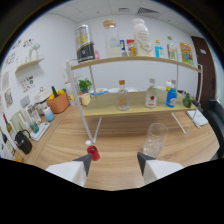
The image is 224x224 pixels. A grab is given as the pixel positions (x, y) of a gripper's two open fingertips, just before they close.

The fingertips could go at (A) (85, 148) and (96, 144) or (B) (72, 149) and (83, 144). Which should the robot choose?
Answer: A

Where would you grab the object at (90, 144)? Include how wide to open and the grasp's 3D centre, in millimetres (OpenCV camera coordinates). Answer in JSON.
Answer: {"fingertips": [[86, 150], [95, 145]], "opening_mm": 39, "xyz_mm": [-73, 122, 280]}

